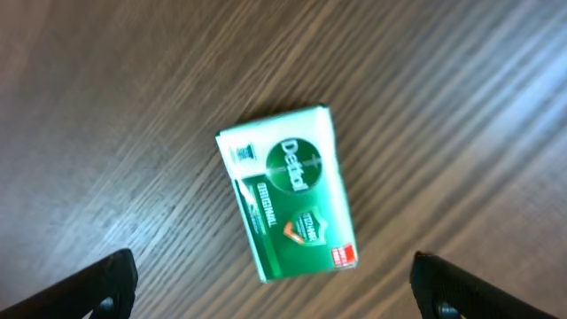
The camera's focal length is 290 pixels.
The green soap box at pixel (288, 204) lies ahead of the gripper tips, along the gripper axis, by 5.2 centimeters.
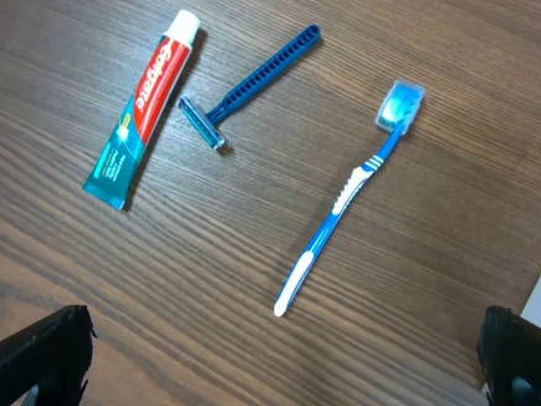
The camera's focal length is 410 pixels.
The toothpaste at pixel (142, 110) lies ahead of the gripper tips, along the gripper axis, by 20.0 centimeters.
